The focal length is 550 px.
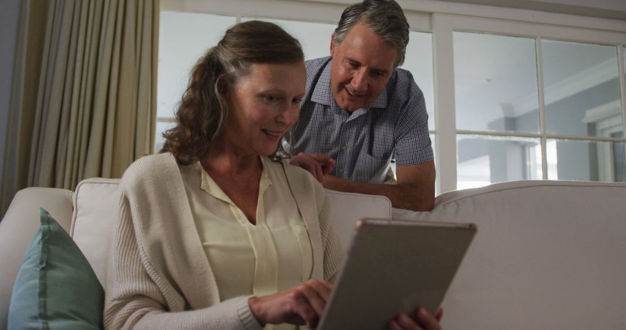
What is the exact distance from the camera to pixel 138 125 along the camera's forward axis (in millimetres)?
2404

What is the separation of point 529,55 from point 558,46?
0.20 meters

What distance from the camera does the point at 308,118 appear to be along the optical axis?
6.16ft

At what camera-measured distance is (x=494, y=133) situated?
9.67 feet

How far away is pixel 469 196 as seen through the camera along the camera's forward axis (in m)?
1.61

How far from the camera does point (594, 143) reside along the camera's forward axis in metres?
3.11

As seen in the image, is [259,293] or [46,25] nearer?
[259,293]

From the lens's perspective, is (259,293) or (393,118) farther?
(393,118)

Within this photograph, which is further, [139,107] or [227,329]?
[139,107]

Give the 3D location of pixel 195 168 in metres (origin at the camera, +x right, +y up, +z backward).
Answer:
(-0.27, -0.01, -1.25)

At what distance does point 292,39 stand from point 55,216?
0.74 metres

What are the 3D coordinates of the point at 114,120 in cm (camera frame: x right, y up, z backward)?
(-87, 20, -238)

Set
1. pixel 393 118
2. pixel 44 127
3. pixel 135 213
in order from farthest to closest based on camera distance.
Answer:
pixel 44 127 → pixel 393 118 → pixel 135 213

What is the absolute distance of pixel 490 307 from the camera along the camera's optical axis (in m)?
1.46

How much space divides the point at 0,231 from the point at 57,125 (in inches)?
46.5

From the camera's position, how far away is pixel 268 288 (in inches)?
44.8

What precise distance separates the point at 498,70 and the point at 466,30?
0.30 metres

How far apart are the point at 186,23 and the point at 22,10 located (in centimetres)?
73

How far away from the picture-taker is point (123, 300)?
1.00m

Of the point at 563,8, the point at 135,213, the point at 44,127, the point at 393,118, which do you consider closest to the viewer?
the point at 135,213

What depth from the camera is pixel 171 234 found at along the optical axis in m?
1.10

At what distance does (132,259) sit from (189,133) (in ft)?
1.13

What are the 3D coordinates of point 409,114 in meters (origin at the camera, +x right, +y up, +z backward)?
(0.33, 0.17, -1.88)
